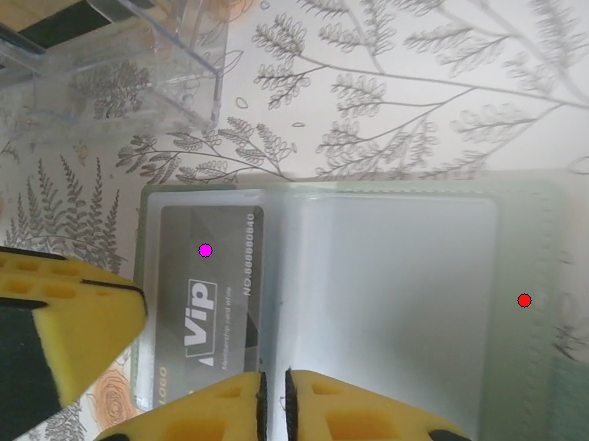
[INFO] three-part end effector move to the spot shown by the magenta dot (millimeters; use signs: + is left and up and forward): (25, 8, 59)
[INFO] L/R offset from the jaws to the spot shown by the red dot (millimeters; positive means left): -61
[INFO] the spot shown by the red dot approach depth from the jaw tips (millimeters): 10
